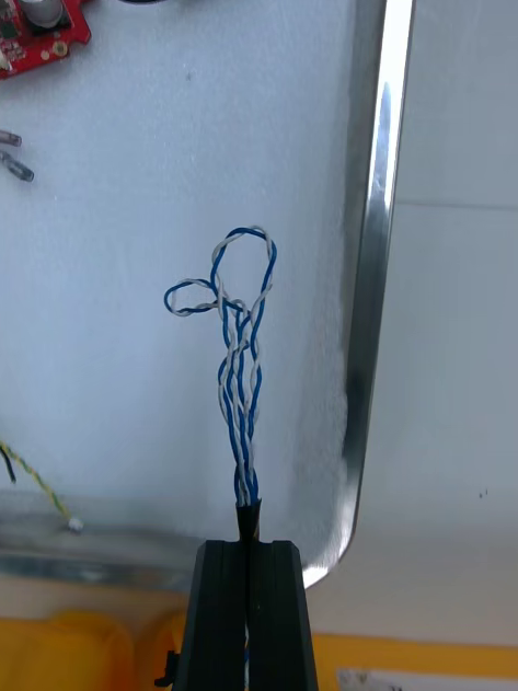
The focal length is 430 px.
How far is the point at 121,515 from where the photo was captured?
0.684ft

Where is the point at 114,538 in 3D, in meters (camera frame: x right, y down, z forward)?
(-0.067, 0.089, 0.197)

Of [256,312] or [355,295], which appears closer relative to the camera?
[355,295]

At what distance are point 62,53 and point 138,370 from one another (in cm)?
14.3

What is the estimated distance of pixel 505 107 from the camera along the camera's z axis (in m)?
0.196

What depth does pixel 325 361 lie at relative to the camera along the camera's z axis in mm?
207

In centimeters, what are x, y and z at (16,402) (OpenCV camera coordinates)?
(-11.6, 2.7, 20.4)

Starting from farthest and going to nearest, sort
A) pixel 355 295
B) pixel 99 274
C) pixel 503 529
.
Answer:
pixel 503 529 → pixel 99 274 → pixel 355 295

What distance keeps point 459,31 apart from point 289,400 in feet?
0.602

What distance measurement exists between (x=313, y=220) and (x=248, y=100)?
2.39 inches

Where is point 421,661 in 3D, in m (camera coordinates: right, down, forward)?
(0.086, 0.167, 0.228)

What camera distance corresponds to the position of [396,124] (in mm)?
168

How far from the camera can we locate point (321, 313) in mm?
204

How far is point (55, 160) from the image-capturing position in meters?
0.193

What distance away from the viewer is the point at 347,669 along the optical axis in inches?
8.97

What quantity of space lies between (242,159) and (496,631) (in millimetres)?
270

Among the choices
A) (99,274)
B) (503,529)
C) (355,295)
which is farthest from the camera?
(503,529)

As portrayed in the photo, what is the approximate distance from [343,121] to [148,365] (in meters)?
0.142

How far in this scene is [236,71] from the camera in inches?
7.47

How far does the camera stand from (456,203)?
0.661ft

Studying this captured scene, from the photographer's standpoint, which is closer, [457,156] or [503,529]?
[457,156]

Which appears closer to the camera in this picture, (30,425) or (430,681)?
(30,425)

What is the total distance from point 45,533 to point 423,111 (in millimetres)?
260
